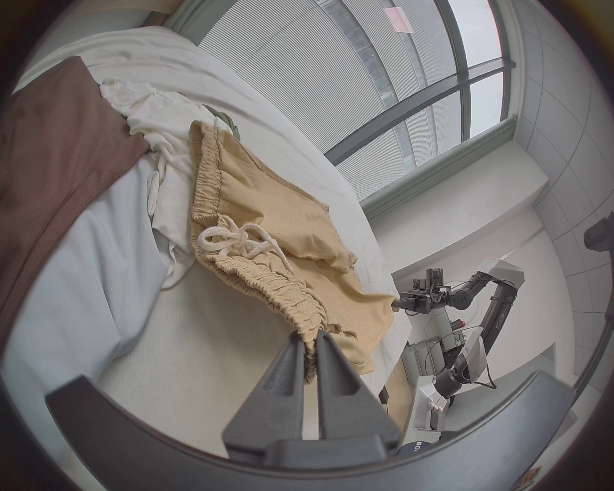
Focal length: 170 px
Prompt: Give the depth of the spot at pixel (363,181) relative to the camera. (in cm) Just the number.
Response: 168

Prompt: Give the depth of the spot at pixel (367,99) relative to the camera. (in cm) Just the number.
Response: 101

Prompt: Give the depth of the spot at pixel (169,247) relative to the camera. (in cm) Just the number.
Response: 13

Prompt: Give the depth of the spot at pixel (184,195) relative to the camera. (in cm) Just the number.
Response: 15

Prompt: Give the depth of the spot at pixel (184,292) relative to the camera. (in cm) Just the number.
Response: 14

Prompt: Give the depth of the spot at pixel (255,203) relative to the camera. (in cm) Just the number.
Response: 20

